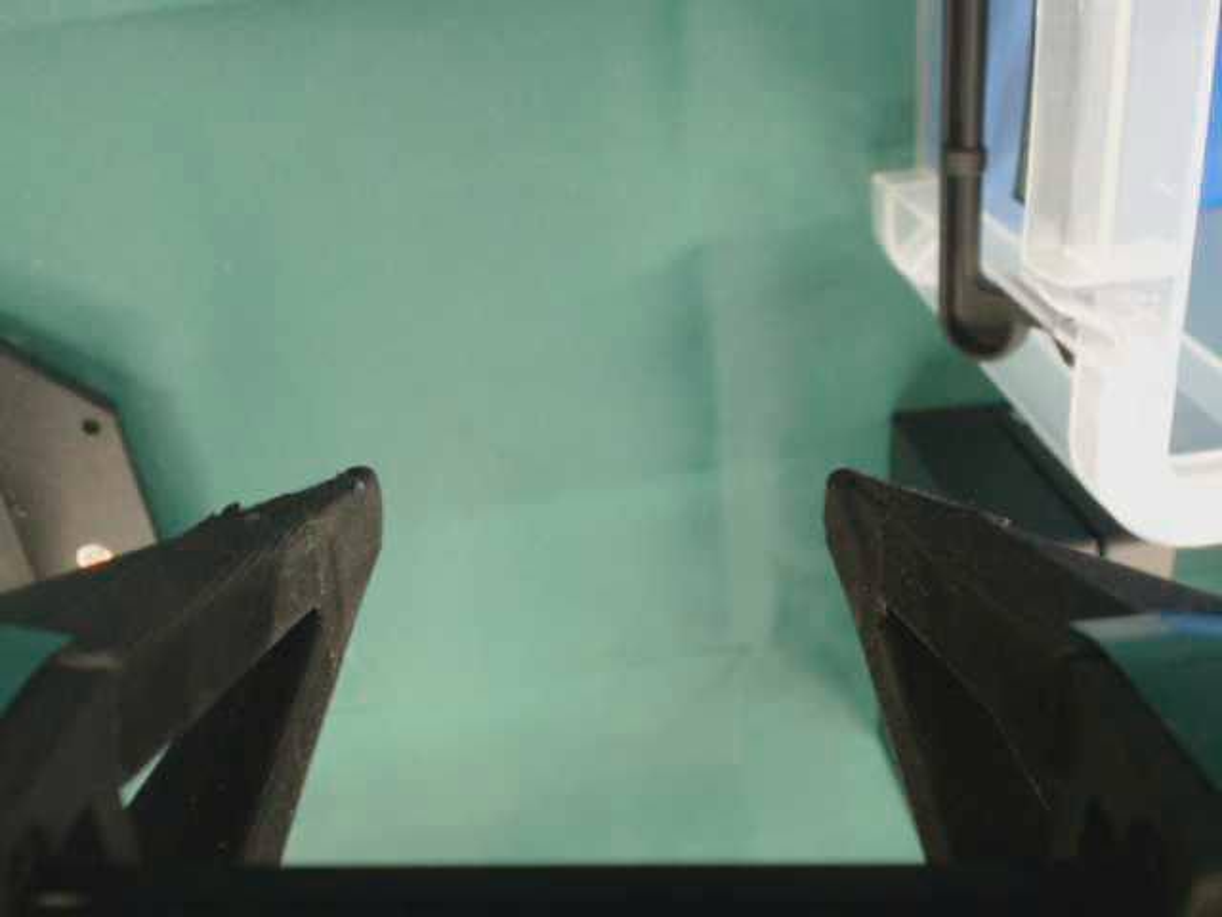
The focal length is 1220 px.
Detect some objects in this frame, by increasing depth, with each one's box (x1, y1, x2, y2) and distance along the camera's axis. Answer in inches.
1. clear plastic bin: [873, 0, 1222, 546], 8.4 in
2. black pipe: [938, 0, 1029, 359], 11.2 in
3. black metal bracket: [888, 403, 1176, 579], 15.0 in

